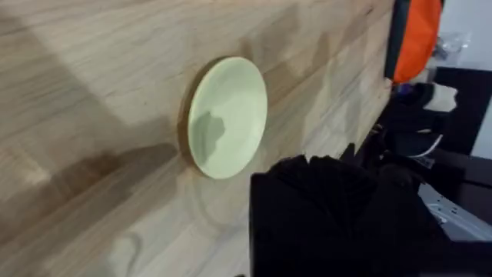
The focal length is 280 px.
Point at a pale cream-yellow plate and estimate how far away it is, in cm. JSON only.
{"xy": [229, 103], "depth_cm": 26.6}
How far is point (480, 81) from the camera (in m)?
1.94
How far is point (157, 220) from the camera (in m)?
0.23
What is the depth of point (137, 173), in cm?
20.2
